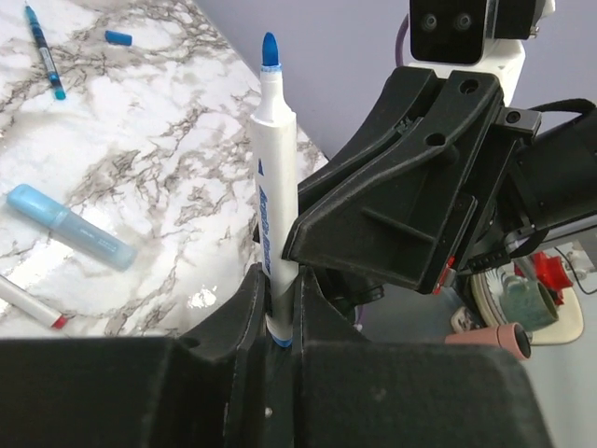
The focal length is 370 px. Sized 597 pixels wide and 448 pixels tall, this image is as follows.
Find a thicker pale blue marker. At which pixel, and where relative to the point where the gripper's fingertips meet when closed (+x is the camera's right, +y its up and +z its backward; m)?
(70, 227), offset (-0.210, 0.020, -0.190)

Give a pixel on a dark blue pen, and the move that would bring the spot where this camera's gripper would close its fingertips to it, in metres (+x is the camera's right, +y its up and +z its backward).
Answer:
(44,51), offset (-0.274, 0.212, -0.246)

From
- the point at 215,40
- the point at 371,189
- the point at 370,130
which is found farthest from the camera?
the point at 215,40

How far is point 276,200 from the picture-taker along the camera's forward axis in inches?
4.29

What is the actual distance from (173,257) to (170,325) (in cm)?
7.6

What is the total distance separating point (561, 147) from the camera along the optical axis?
0.208 metres

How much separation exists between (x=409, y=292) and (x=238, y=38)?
1.875 ft

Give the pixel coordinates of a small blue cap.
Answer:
(118,37)

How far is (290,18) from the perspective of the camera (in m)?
0.614

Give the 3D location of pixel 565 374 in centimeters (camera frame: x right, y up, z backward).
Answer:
(153.2, -84.6, -209.0)

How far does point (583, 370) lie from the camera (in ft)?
6.753

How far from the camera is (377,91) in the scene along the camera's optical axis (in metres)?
0.640

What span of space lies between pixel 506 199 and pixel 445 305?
0.595m

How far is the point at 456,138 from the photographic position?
0.493 ft

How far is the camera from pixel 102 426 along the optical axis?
29 mm

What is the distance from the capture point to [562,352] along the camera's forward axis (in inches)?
86.01

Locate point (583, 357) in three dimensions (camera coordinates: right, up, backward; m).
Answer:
(1.641, -0.752, -2.100)

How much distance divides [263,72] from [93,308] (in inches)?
13.04

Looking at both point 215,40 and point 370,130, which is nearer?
point 370,130
